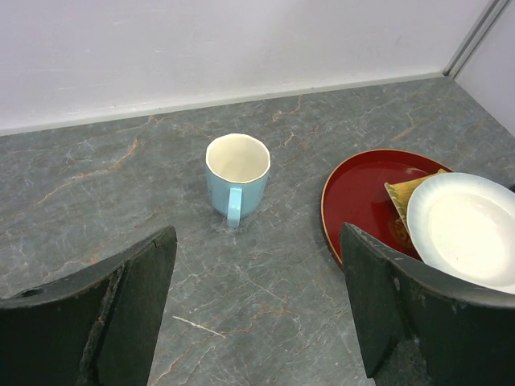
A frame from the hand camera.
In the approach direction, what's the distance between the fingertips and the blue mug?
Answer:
9.3 in
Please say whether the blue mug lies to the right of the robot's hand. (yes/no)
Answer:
no
